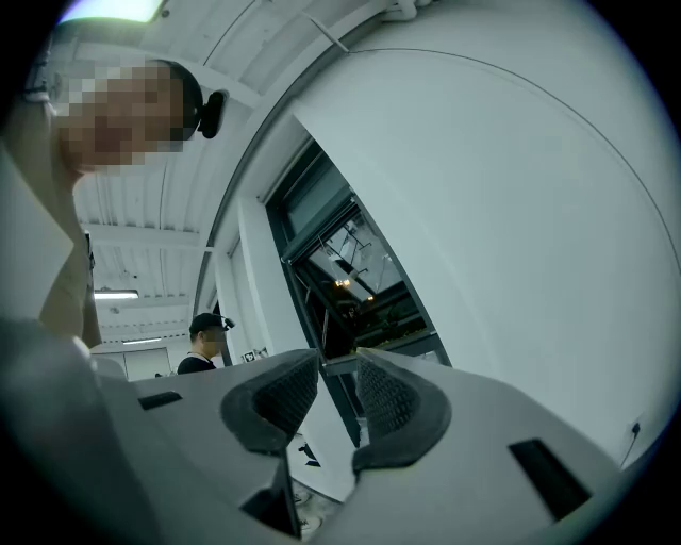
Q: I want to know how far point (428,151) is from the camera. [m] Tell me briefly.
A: By my estimate, point (428,151) is 0.357 m from the camera.
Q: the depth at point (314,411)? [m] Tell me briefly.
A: Point (314,411) sits 0.722 m from the camera.
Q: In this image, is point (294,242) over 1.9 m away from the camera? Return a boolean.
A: false
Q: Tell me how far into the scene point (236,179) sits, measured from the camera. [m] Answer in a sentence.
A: From where the picture was taken, point (236,179) is about 1.242 m away.
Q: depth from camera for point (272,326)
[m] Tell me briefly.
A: The camera is separated from point (272,326) by 0.858 m.
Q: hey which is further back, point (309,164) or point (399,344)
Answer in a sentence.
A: Of point (309,164) and point (399,344), the more remote from the camera is point (309,164).
